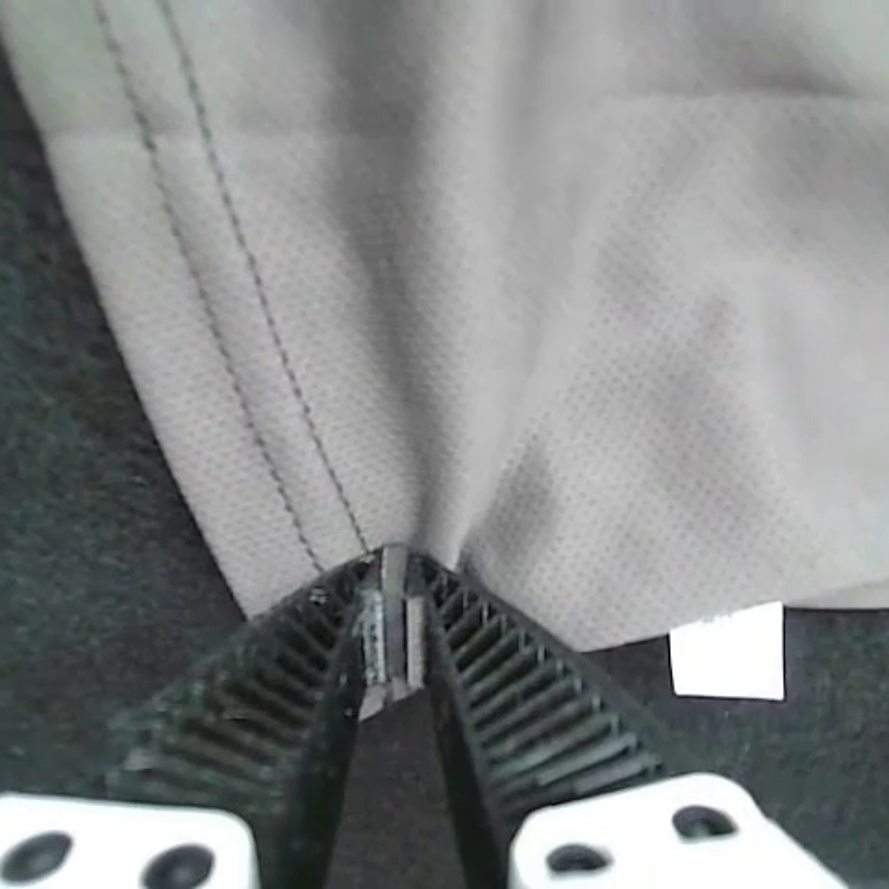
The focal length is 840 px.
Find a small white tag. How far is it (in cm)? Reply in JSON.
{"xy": [728, 652], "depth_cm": 18.7}
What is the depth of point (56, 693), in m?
0.162
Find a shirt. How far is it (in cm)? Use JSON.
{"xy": [641, 334], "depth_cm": 15.9}
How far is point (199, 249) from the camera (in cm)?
14.4
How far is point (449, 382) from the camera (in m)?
0.149
